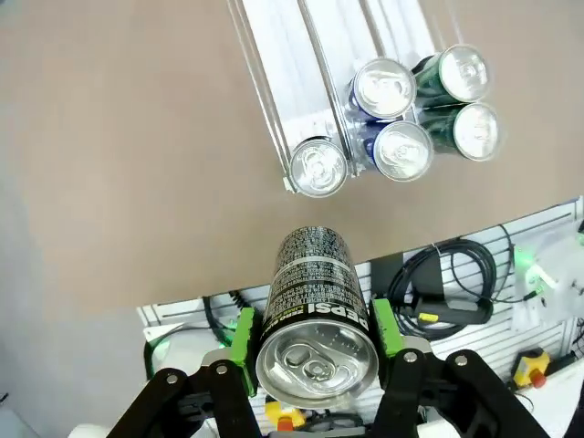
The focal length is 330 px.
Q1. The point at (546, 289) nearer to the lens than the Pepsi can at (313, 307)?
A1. no

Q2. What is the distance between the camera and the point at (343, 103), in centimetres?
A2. 37.9 cm

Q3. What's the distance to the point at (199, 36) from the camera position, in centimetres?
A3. 37.2 cm

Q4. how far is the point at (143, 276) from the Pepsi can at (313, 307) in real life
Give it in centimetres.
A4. 44.4 cm

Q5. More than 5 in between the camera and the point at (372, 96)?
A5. yes

